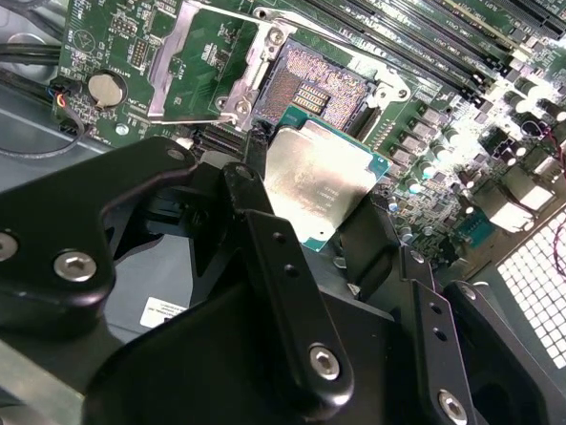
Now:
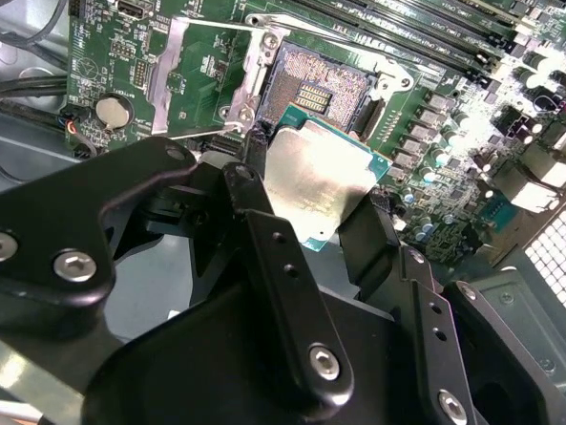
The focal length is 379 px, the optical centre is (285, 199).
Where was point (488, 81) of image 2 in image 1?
[481, 101]
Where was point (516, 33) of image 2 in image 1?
[512, 59]
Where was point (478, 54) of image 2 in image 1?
[475, 74]
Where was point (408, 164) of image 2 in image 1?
[396, 174]
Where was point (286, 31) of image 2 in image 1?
[293, 29]
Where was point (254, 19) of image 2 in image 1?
[262, 12]
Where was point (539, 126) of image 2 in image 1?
[523, 150]
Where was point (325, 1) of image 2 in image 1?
[335, 4]
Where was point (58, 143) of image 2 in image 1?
[44, 115]
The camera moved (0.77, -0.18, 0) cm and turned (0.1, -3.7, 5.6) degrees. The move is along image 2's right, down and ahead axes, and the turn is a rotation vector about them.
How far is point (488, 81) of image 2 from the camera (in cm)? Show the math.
Match in image 1: (481, 101)
Lens distortion: small
With the camera's turn undone = (481, 101) rotated by (-0.1, 3.7, -5.6) degrees = (502, 78)
Disparity in x = 502 - 488 = 14 px
Pixels from centre = 502 - 285 = 217 px
Depth = (focal length * move right - pixels from centre * move ahead) / disparity = (379 * 0.77 - 217 * 0) / 14 = (291.83 - 0) / 14 = 291.83 / 14 = 20.8 cm
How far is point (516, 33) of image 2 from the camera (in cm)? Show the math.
Match in image 1: (512, 59)
Lens distortion: small
With the camera's turn undone = (512, 59) rotated by (-0.1, 3.7, -5.6) degrees = (531, 30)
Disparity in x = 531 - 516 = 15 px
Pixels from centre = 531 - 285 = 246 px
Depth = (focal length * move right - pixels from centre * move ahead) / disparity = (379 * 0.77 - 246 * 0) / 15 = (291.83 - 0) / 15 = 291.83 / 15 = 19.5 cm
